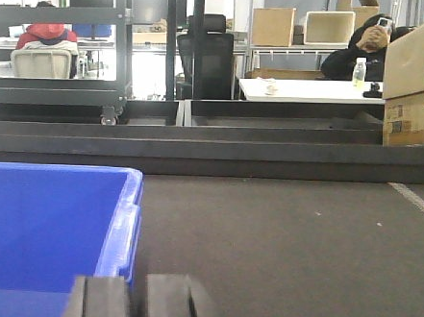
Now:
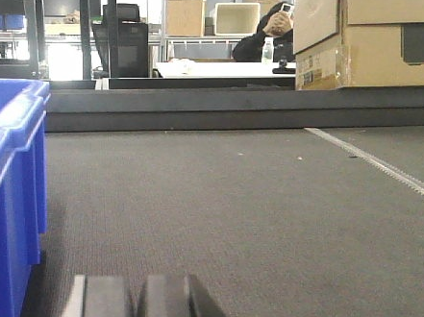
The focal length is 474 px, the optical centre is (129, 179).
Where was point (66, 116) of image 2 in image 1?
[151, 159]
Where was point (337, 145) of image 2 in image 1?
[421, 209]
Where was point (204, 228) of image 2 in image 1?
[276, 304]
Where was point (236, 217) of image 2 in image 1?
[308, 295]
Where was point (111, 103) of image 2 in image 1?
[193, 150]
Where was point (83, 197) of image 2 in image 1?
[165, 255]
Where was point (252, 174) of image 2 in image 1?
[328, 241]
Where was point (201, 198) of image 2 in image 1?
[275, 267]
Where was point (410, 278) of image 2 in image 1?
out of view
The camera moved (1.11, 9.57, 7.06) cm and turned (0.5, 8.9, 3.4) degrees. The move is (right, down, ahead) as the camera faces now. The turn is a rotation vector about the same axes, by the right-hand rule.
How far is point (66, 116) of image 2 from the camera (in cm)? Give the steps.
Match in image 1: (151, 159)
Lens distortion: small
Without the rotation = (151, 159) rotated by (-0.5, -8.9, -3.4) degrees = (76, 164)
Disparity in y = 164 − 116 = 48 px
Pixels from centre = 164 − 179 = -15 px
Depth = (focal length × move down − pixels from centre × move ahead) / disparity = (474 × 9.57 − (-15) × 7.06) / 48 = (4536.18 − (-105.9)) / 48 = 4642.08 / 48 = 96.7 cm
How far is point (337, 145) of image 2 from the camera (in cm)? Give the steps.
Match in image 1: (421, 209)
Lens distortion: small
Without the rotation = (421, 209) rotated by (-0.5, -8.9, -3.4) degrees = (329, 197)
Disparity in y = 197 − 145 = 52 px
Pixels from centre = 197 − 179 = 18 px
Depth = (focal length × move down − pixels from centre × move ahead) / disparity = (474 × 9.57 − 18 × 7.06) / 52 = (4536.18 − 127.08) / 52 = 4409.1 / 52 = 84.8 cm
